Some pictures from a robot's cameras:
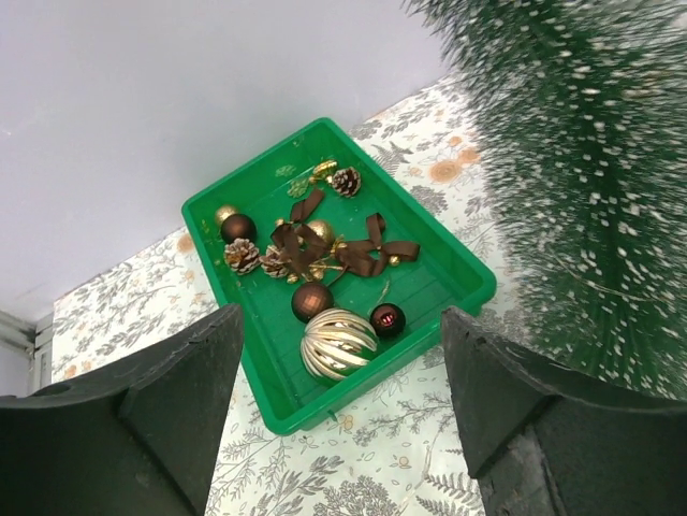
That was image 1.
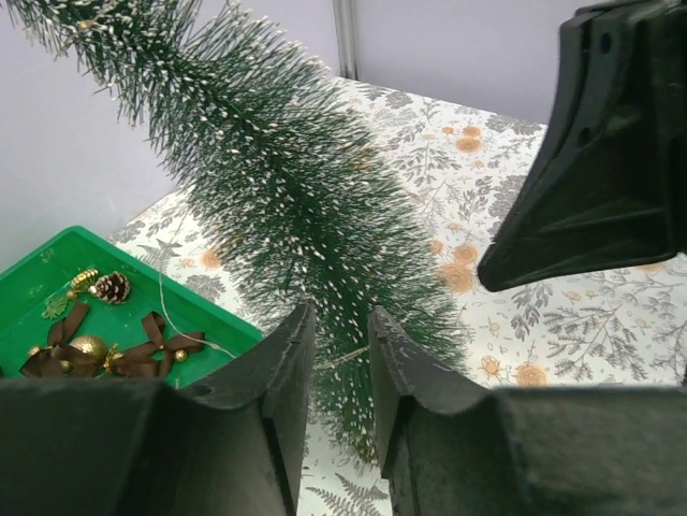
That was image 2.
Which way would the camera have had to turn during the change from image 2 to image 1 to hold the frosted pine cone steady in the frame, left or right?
right
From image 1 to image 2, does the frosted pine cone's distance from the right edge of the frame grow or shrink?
grow
